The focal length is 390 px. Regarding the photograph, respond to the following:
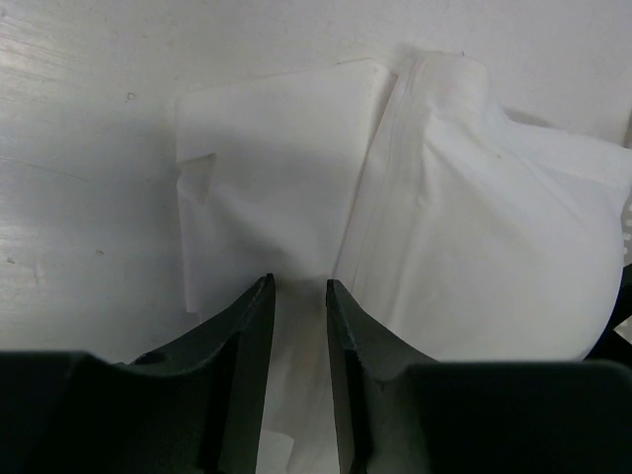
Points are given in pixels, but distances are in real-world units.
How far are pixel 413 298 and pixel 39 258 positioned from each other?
12.6cm

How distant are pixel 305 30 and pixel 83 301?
0.119 meters

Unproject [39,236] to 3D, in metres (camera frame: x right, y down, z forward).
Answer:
(-0.079, -0.001, 0.111)

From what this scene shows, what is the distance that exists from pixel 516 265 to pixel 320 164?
0.278 ft

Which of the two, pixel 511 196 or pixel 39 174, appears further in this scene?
pixel 511 196

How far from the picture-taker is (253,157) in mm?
139

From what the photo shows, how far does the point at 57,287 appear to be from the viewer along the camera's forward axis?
0.116 meters

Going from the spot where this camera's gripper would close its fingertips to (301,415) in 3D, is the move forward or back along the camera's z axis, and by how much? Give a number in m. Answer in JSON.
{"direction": "forward", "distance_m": 0.024}

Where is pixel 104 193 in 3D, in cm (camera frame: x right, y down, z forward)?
(-6.4, -1.4, 11.7)

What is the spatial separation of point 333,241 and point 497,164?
0.226ft

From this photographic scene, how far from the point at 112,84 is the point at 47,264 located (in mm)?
56

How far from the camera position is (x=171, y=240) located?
131 millimetres

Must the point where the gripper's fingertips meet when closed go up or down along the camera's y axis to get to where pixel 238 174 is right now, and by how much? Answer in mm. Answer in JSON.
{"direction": "up", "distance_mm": 41}

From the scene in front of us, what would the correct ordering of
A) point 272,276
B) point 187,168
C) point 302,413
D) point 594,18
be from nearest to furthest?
point 187,168 → point 272,276 → point 302,413 → point 594,18

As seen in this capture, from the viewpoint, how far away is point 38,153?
4.16 inches

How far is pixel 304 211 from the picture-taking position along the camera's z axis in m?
0.155

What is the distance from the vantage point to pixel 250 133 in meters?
0.136

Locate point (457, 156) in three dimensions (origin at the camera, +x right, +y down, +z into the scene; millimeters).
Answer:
(51, -30, 138)

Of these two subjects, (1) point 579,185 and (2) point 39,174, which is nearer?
(2) point 39,174

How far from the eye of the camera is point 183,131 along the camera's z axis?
124mm

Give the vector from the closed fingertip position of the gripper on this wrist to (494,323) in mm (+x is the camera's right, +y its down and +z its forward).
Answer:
(76, 15, 0)

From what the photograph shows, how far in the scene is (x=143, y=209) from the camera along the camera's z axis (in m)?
0.124

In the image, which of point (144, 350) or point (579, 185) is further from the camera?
point (579, 185)

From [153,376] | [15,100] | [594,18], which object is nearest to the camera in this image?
[153,376]

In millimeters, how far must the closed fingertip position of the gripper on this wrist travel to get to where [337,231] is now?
29

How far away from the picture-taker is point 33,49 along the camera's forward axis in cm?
10.0
